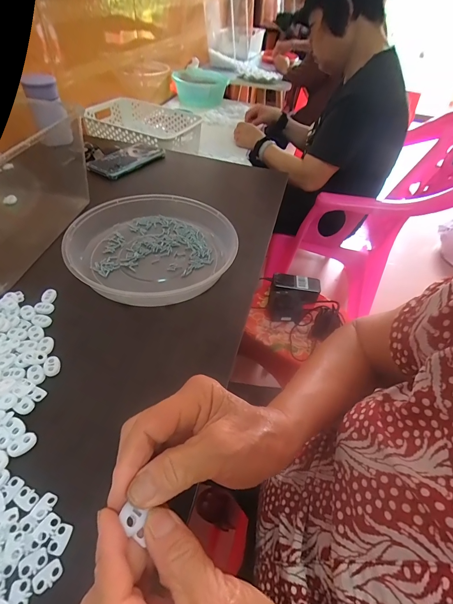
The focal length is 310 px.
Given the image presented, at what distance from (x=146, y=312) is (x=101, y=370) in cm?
8.6

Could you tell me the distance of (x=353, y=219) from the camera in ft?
3.058

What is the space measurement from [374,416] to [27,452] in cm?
29.4

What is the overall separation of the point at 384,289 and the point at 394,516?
175.2 centimetres

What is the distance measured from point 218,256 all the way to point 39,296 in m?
0.247

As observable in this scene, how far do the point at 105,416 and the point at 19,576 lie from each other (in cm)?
12.1

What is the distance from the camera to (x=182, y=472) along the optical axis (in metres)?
0.176

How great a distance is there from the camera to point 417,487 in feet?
0.614

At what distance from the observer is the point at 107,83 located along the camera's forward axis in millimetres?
1577

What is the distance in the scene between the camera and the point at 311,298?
822mm

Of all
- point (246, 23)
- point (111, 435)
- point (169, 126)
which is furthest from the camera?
point (246, 23)

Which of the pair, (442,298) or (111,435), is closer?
(442,298)

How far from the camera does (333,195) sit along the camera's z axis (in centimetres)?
87.8

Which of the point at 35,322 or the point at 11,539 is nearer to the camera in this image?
the point at 11,539

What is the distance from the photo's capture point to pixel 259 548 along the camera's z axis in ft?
1.052

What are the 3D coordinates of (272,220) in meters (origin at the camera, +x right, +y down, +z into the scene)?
(0.091, -0.163, 0.609)

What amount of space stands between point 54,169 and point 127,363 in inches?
19.84

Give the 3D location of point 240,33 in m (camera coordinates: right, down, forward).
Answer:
(0.094, -1.843, 2.096)

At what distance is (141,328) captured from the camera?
1.176 ft

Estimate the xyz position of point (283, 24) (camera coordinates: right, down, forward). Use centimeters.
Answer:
(19.4, -94.0, 103.7)

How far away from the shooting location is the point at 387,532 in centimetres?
19.7

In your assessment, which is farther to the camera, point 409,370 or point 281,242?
point 281,242

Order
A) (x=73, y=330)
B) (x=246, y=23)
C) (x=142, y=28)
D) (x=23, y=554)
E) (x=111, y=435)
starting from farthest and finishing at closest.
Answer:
(x=246, y=23) > (x=142, y=28) > (x=73, y=330) > (x=111, y=435) > (x=23, y=554)
